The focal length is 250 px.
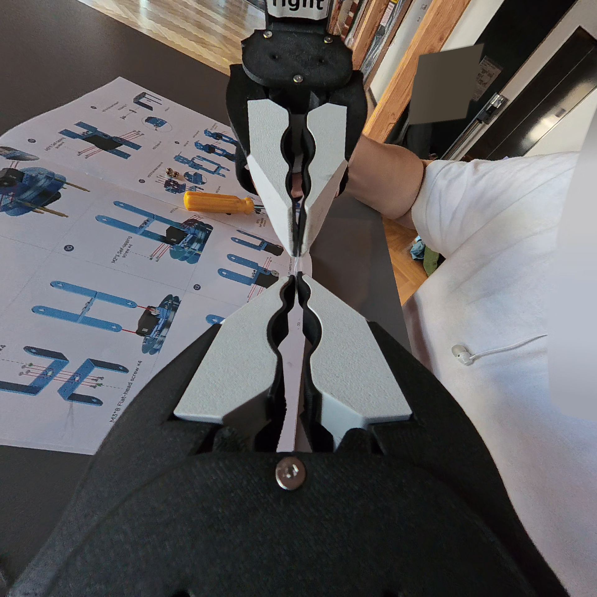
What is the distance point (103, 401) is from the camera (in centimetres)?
14.3

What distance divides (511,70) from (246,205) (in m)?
5.501

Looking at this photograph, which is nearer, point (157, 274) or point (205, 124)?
point (157, 274)

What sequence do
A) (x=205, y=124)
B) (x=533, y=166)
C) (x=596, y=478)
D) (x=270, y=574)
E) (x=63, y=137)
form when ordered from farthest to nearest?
(x=205, y=124) → (x=533, y=166) → (x=63, y=137) → (x=596, y=478) → (x=270, y=574)

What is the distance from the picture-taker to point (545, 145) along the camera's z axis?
85.53 inches

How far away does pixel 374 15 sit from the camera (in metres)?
3.152

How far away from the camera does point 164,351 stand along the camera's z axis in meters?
0.167

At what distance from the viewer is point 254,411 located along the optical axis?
69 mm

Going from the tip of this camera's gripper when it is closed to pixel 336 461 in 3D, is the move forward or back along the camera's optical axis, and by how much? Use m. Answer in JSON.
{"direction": "back", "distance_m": 0.101}

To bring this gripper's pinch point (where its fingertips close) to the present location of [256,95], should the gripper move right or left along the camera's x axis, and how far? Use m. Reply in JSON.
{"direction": "left", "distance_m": 0.026}

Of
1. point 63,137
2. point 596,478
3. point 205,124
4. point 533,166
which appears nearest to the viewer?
point 596,478

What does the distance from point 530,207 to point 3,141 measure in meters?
0.487

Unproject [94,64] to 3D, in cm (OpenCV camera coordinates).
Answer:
(-27.0, -30.9, 33.1)

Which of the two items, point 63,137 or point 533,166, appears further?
point 533,166

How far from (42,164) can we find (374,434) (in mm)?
296

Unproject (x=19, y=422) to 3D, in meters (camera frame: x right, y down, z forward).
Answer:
(-0.141, 0.062, 0.126)

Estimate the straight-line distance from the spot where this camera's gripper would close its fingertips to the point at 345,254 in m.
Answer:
0.172

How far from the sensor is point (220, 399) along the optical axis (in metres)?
0.068

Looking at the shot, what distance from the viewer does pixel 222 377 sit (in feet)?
0.244

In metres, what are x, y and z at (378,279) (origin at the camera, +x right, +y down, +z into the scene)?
(0.098, -0.023, 0.306)

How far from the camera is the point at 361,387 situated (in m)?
0.071

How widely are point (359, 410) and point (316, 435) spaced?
0.129 m

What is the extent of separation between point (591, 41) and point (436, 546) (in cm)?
607.8

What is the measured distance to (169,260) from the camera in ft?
0.646

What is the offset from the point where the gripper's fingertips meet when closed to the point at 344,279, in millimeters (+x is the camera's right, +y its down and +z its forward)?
(52, -6, 128)

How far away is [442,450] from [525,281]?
0.250m

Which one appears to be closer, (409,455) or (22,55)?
(409,455)
